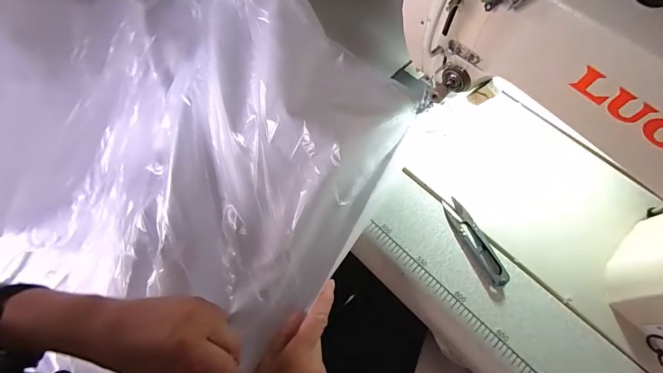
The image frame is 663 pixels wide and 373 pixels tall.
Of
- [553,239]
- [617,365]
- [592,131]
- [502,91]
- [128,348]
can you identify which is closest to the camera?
[592,131]

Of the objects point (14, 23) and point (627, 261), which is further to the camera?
point (14, 23)

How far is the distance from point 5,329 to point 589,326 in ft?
1.734

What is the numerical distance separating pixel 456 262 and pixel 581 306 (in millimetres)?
128

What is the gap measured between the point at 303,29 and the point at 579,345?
0.440m

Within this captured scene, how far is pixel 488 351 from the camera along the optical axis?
32.5 cm

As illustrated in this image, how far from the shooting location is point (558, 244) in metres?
0.383

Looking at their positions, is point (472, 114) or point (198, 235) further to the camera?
point (472, 114)

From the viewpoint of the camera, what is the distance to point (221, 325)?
0.306 meters

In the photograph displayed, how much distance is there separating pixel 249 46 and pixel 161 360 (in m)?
0.339

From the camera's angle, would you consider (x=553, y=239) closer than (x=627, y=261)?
No

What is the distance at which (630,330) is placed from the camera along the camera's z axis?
1.068ft

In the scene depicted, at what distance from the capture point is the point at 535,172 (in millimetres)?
425

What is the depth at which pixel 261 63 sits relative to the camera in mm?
386

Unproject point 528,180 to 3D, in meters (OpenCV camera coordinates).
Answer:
(0.250, -0.007, 0.421)

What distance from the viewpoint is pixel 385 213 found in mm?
379

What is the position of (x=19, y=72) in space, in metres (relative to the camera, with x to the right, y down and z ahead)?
(-0.478, -0.174, 0.507)

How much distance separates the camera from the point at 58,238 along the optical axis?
522 millimetres

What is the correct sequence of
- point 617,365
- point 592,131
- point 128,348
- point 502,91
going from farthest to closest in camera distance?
point 502,91, point 617,365, point 128,348, point 592,131

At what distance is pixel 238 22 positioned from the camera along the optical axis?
1.362 ft

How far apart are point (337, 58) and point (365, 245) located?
0.227 metres

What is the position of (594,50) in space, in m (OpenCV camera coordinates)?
(0.164, -0.085, 0.207)

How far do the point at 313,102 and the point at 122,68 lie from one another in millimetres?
325
